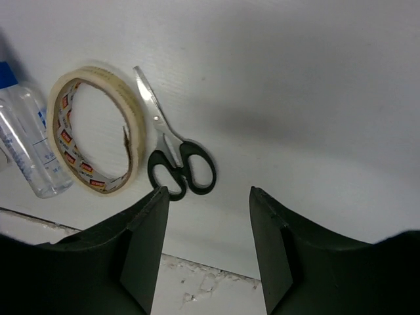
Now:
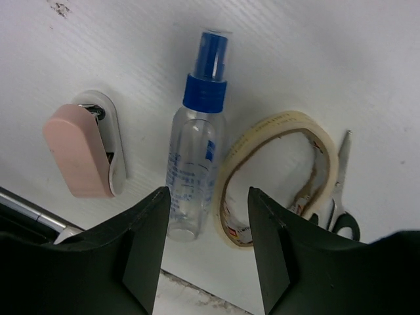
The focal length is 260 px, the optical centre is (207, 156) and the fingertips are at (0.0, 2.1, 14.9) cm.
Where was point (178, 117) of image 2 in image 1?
out of view
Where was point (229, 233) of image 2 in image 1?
[90, 184]
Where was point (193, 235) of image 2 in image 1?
[55, 190]
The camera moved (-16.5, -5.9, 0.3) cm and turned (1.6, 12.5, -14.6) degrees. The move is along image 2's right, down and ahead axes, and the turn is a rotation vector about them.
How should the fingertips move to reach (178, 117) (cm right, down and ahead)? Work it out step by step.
Match in image 1: out of view, so can't triangulate
Estimated depth ≈ 15.1 cm
Right of the camera = (x − centre x) × depth / focal length = (178 − 207) × 15.1 / 260 = -1.7 cm
Down from the camera = (y − centre y) × depth / focal length = (117 − 156) × 15.1 / 260 = -2.3 cm
Offset = (right, down, depth) − fingertips = (-1.7, -2.3, 15.1) − (0.0, 2.1, 14.9) = (-1.7, -4.4, 0.2) cm
Between the fingers? no
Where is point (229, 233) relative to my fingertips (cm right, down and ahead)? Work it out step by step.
Match in image 1: (90, 184)
Lens distortion: small
With the camera's turn undone = (90, 184) rotated by (-1.6, -12.5, 14.6) degrees = (8, 153)
Disparity in x = 8 − 229 = -221 px
Pixels from centre = 8 − 207 = -199 px
Depth = (focal length × move right − pixels from centre × move ahead) / disparity = (260 × (-16.5) − (-199) × 0.3) / (-221) = (-4290 − (-59.7)) / (-221) = -4230.3 / (-221) = 19.1 cm
Right of the camera = (x − centre x) × depth / focal length = (229 − 207) × 19.1 / 260 = 1.6 cm
Down from the camera = (y − centre y) × depth / focal length = (233 − 156) × 19.1 / 260 = 5.7 cm
Offset = (right, down, depth) − fingertips = (1.6, 5.7, 19.1) − (0.0, 2.1, 14.9) = (1.6, 3.6, 4.2) cm
Between the fingers? no
